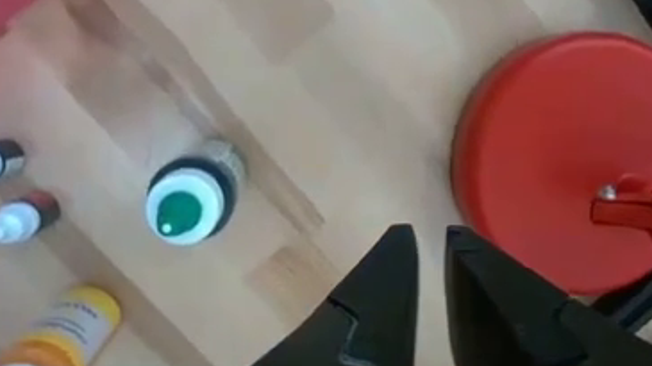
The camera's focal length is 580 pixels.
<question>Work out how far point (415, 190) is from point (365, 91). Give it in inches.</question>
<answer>2.4 inches.</answer>
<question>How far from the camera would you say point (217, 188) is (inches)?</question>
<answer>8.9 inches.</answer>
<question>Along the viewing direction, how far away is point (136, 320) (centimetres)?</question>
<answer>32.8 centimetres.</answer>
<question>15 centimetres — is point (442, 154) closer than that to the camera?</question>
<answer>No.</answer>
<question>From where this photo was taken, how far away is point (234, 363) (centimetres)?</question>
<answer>33.5 centimetres.</answer>
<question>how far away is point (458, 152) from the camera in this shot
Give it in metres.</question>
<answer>0.312 metres.</answer>
